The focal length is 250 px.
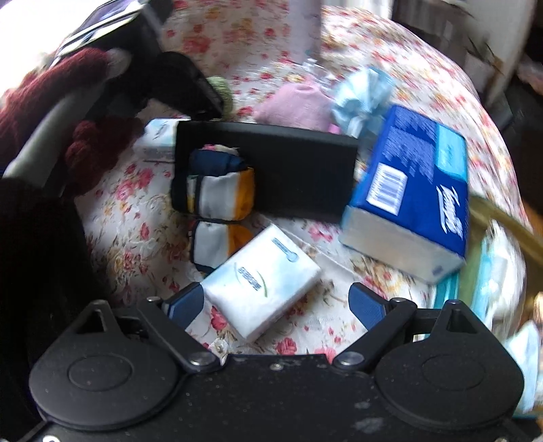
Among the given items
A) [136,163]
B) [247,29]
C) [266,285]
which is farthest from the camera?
[247,29]

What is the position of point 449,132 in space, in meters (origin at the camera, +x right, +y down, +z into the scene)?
(0.180, -0.097, 0.209)

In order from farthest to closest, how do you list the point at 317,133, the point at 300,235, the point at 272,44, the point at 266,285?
the point at 272,44 → the point at 300,235 → the point at 317,133 → the point at 266,285

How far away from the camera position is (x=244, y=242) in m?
0.202

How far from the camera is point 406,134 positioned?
0.201 meters

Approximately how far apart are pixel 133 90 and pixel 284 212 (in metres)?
0.168

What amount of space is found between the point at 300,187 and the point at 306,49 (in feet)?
1.114

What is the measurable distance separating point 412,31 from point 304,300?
1.009m

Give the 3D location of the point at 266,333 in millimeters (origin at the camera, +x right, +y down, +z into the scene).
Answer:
(-9, 82, 180)

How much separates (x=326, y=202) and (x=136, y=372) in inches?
7.47

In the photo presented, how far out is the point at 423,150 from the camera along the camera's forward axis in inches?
7.49

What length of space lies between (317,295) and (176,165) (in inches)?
6.71

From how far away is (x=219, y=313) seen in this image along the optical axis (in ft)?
0.610

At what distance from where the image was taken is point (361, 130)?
0.239 metres

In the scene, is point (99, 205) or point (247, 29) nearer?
point (99, 205)

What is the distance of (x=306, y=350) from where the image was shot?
0.567 feet

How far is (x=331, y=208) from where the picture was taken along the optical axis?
0.699ft

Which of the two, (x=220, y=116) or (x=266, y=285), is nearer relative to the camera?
(x=266, y=285)

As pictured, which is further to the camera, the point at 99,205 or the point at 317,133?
the point at 99,205

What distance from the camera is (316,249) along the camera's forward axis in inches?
8.23

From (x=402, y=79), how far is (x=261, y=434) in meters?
0.527

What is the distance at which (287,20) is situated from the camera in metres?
0.416

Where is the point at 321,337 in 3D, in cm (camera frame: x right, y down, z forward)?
(3.3, 8.5, 17.7)
